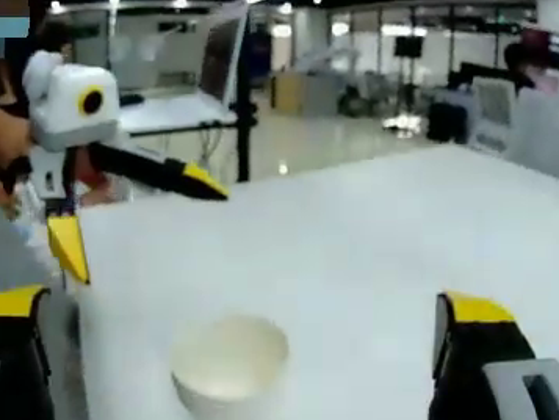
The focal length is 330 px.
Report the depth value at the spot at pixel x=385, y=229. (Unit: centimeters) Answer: Around 55.6 cm.
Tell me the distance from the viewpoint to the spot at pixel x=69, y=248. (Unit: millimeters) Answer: Around 174 mm.
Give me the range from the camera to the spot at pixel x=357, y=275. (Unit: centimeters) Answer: Around 44.0 cm.
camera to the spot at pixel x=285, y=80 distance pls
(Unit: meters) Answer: Around 5.387 m.
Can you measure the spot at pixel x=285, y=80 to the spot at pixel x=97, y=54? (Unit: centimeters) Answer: Around 356.2 cm.
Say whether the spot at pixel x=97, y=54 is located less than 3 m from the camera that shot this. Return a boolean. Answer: False
